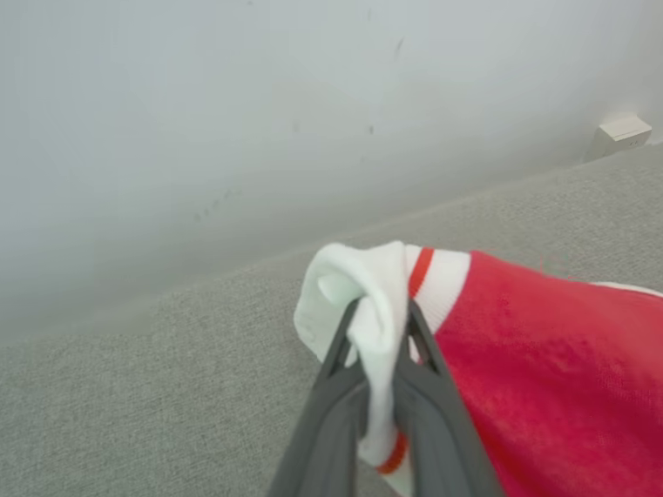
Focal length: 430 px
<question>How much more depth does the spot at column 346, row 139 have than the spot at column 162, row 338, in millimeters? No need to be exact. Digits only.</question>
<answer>273</answer>
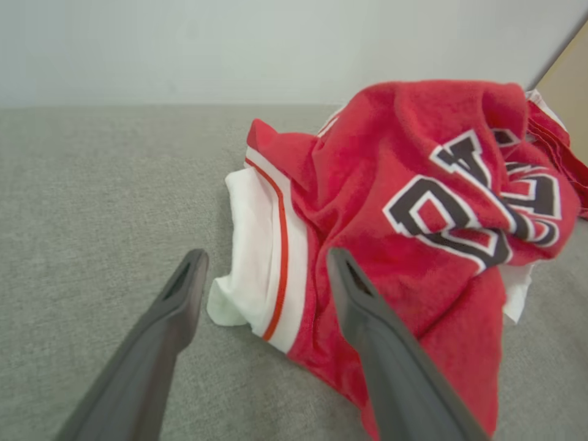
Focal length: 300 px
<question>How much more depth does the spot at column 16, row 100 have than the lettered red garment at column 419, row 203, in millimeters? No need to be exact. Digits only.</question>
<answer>299</answer>
